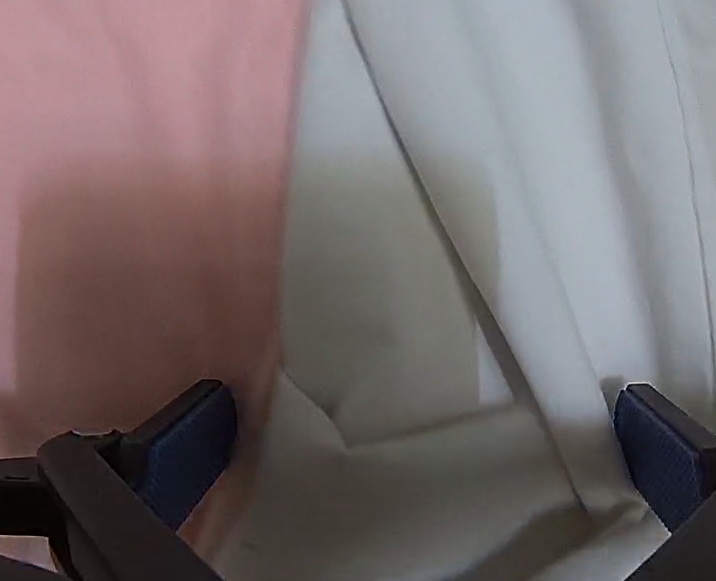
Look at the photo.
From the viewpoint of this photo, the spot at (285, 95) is sixteen centimetres away.
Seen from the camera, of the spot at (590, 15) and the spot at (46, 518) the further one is the spot at (590, 15).
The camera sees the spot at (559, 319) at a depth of fifteen centimetres.
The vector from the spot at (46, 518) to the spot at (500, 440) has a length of nine centimetres.
